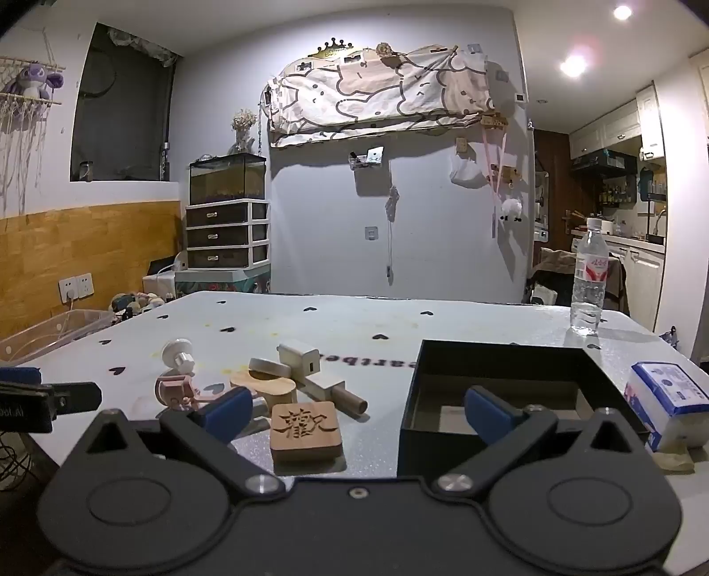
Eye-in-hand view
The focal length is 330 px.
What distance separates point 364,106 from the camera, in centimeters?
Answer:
116.2
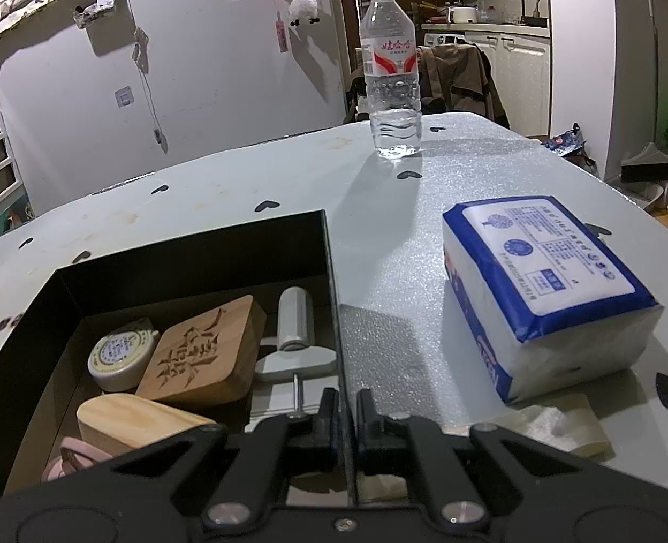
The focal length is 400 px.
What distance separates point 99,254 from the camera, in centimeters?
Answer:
39.6
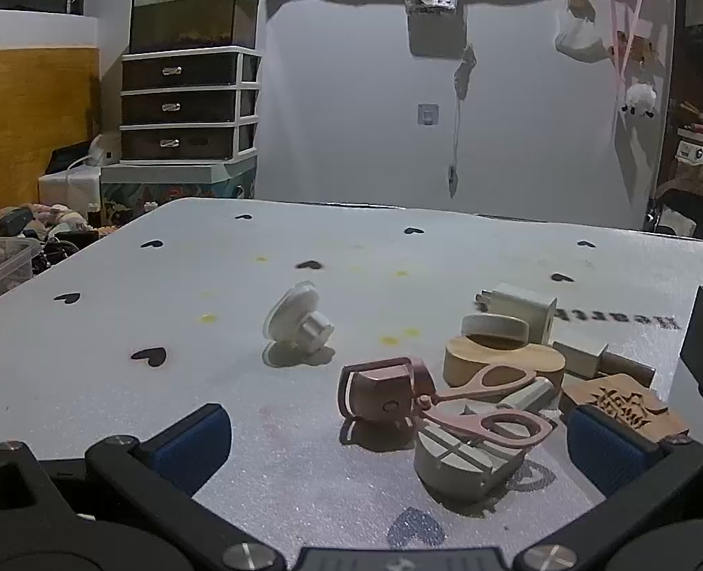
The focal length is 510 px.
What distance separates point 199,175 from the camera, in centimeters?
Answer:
113.2
